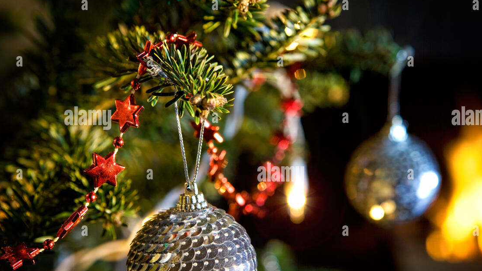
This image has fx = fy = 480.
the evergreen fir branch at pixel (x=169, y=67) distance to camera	211 mm.
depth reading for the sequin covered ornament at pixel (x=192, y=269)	214 mm.
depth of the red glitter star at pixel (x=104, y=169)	222 mm.
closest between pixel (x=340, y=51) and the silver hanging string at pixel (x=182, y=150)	The silver hanging string at pixel (x=182, y=150).
